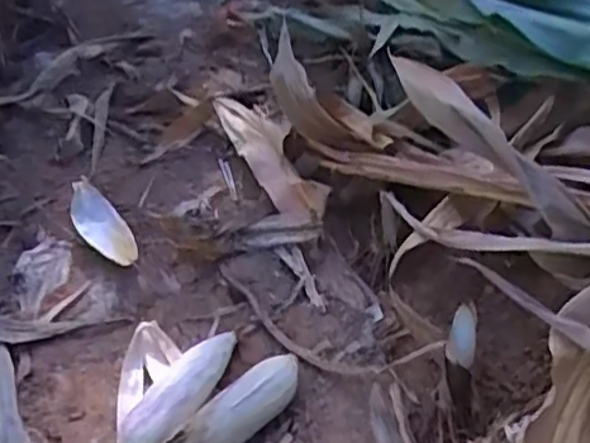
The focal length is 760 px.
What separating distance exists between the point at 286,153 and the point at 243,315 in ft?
0.918

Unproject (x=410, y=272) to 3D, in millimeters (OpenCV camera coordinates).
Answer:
(159, 70, 1042)

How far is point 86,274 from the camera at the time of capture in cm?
104.8

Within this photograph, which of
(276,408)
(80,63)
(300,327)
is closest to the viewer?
(276,408)

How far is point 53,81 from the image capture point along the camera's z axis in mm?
1390

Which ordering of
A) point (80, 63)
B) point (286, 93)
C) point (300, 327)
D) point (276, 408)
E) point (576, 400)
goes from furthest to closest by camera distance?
point (80, 63) > point (286, 93) > point (300, 327) > point (276, 408) > point (576, 400)

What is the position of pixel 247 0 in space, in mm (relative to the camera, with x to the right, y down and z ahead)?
(-102, -473, 1643)

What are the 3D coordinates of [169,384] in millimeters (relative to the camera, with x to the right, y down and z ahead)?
(-144, 186, 869)

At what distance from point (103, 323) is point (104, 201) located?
0.240 m

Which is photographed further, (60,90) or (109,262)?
(60,90)

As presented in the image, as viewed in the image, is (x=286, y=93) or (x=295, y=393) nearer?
(x=295, y=393)

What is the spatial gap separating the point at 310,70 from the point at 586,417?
2.655 ft

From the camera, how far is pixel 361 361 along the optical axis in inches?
37.51

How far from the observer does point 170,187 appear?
122.7 centimetres

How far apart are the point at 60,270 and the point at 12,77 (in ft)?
1.716

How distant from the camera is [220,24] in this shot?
1.621m

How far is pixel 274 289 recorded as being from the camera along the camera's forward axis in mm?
1038

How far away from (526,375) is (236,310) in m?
0.377

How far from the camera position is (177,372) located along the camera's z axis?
889 mm

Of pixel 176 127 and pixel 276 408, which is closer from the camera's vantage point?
pixel 276 408

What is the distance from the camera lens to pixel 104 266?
1.053 m

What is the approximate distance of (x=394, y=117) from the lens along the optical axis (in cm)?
108.2

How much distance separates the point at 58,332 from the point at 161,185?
1.088 feet
